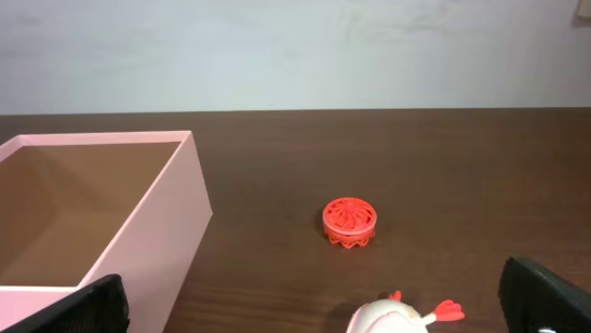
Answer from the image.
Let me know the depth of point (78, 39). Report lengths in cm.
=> Approximately 60.3cm
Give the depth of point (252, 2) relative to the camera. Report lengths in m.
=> Approximately 0.543m
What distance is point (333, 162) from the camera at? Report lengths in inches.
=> Approximately 18.5in
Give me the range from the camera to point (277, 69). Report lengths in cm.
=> Approximately 59.4cm
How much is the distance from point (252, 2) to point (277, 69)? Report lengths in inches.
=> Approximately 4.3in
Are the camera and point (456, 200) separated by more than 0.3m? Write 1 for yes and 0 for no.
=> 1
